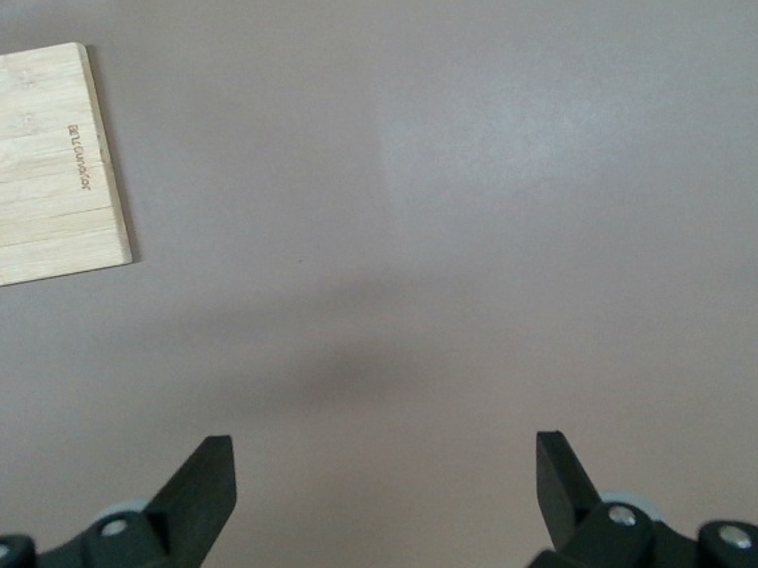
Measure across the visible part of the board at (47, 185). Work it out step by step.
Actual size ≈ 23.2 cm
Opposite edges: (23, 52), (63, 273)
Size in pixels = √((63 - 23)² + (273 - 52)²) = 225 px
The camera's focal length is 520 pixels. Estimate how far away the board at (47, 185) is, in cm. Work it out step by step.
Depth = focal length · actual size / size in pixels = 520 · 23.2 / 225 = 53.6 cm
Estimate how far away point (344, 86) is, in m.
0.543
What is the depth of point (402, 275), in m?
0.561
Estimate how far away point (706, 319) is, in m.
0.559
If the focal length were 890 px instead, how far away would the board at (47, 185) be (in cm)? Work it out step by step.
Depth = focal length · actual size / size in pixels = 890 · 23.2 / 225 = 91.8 cm
